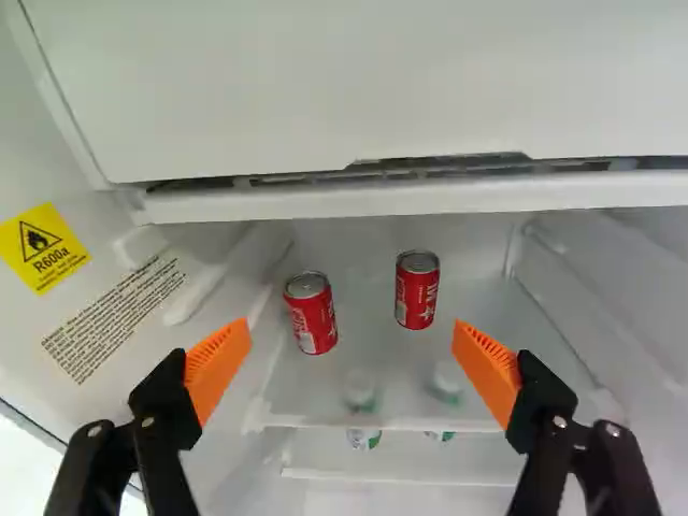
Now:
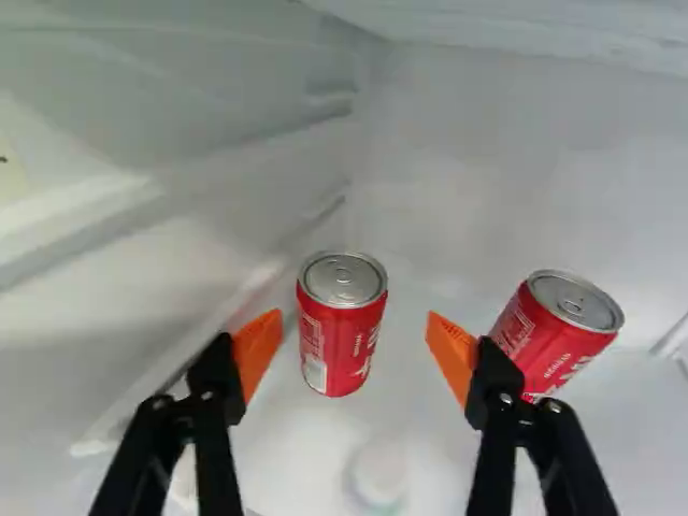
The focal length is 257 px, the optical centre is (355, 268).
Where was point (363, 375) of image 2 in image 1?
[334, 335]
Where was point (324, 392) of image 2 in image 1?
[314, 353]
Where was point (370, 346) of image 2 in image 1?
[331, 315]
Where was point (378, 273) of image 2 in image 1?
[323, 277]
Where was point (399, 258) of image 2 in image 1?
[342, 268]
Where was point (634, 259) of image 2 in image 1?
[468, 228]
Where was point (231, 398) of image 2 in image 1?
on the gripper
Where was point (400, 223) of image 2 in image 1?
[334, 245]
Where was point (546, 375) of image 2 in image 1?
[419, 302]
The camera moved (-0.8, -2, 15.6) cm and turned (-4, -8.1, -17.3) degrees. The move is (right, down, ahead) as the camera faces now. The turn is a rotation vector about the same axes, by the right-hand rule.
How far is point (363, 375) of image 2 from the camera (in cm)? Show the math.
Same point in image 1: (334, 335)
Lens distortion: small
With the camera's turn undone = (334, 335) rotated by (4, 8.1, 17.3) degrees = (354, 312)
Disparity in y = 312 - 375 = -63 px
Pixels from centre = 312 - 268 = 44 px
Depth = (focal length * move down - pixels from centre * move ahead) / disparity = (257 * (-2) - 44 * 15.6) / (-63) = (-514 - 686.4) / (-63) = -1200.4 / (-63) = 19.1 cm
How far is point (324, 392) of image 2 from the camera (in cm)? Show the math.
Same point in image 1: (314, 353)
Lens distortion: small
With the camera's turn undone = (314, 353) rotated by (4, 8.1, 17.3) degrees = (331, 322)
Disparity in y = 322 - 392 = -70 px
Pixels from centre = 322 - 268 = 54 px
Depth = (focal length * move down - pixels from centre * move ahead) / disparity = (257 * (-2) - 54 * 15.6) / (-70) = (-514 - 842.4) / (-70) = -1356.4 / (-70) = 19.4 cm
